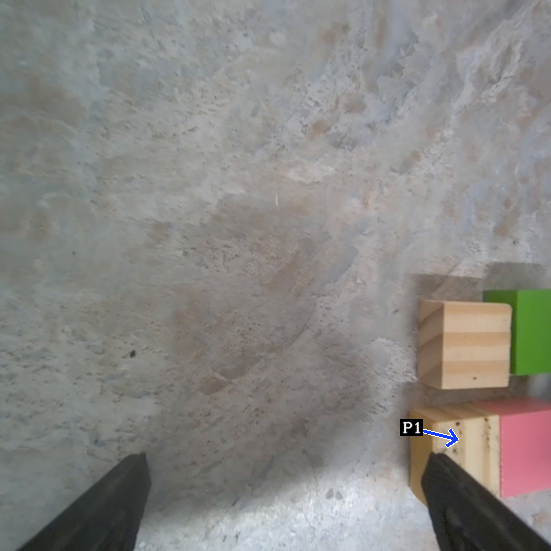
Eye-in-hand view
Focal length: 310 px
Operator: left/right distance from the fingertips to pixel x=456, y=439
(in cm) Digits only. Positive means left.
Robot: -6.2
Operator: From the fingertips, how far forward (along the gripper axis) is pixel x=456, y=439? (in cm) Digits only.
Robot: 1.5
